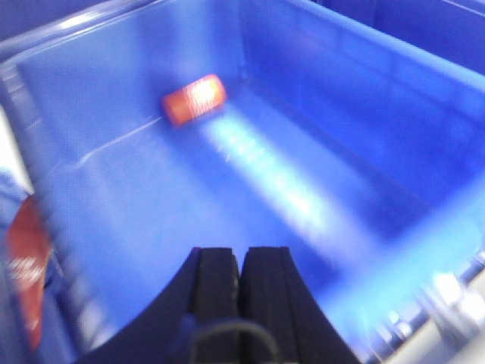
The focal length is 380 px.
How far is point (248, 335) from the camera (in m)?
0.073
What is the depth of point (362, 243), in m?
0.389
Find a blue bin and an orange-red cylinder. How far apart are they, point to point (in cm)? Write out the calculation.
Blue bin: pixel (317, 114), depth ≈ 49.1 cm
Orange-red cylinder: pixel (192, 98), depth ≈ 53.2 cm
Difference in the image plane ≈ 16.9 cm
Depth difference = 53.2 − 49.1 = 4.1 cm
Total distance = √(difference in the image plane² + depth difference²) = √(16.9² + 4.1²) = 17.4 cm
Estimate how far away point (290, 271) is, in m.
0.096
